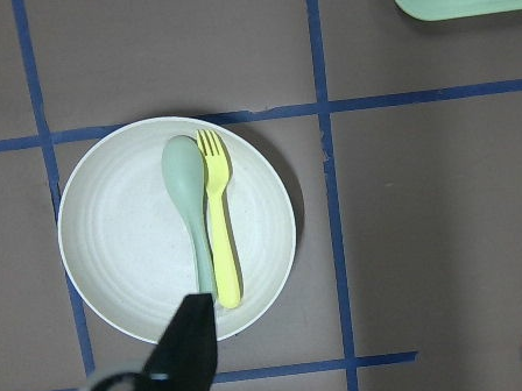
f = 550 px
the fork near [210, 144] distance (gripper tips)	32.1cm
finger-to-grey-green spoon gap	32.8cm
